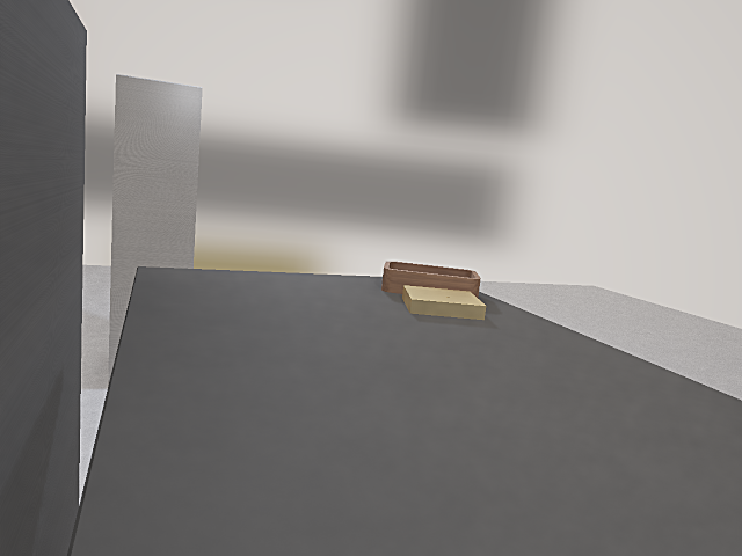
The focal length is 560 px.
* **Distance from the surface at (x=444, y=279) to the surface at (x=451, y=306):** 128 mm
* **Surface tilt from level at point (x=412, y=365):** 0°
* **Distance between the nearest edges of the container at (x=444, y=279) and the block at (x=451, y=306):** 20 mm
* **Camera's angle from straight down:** 80°
